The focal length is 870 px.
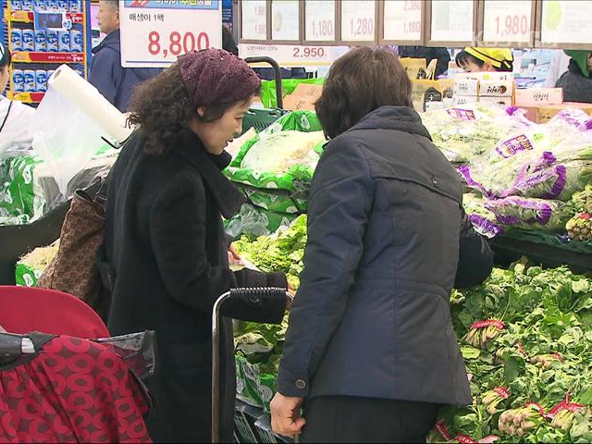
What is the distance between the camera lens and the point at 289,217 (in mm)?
4475

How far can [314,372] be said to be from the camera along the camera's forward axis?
247cm

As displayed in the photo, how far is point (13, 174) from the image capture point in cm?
550

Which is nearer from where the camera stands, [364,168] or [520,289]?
[364,168]

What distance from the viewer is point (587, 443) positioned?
2440 millimetres

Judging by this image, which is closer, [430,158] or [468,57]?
[430,158]

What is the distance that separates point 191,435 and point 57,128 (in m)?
2.97

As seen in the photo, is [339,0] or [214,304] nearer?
[214,304]

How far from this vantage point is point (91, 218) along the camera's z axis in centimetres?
331

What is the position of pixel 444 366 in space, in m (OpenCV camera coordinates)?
(0.43, 0.42, 2.49)

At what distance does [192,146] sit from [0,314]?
31.5 inches

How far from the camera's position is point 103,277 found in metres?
3.27

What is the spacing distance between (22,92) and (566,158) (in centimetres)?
894

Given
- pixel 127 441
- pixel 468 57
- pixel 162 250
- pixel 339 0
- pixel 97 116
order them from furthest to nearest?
pixel 468 57
pixel 339 0
pixel 97 116
pixel 162 250
pixel 127 441

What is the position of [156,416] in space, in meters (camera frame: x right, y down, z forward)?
(-0.49, 0.68, 3.05)

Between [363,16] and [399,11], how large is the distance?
311 mm

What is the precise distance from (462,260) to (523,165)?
748mm

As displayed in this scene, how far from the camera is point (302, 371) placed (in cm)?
244

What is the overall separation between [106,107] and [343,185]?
2889 millimetres

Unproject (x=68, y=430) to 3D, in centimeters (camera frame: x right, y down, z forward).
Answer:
(-57, 53, 221)

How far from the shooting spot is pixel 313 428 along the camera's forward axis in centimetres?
251

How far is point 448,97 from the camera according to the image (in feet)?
19.6

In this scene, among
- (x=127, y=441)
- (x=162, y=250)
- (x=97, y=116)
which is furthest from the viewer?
(x=97, y=116)
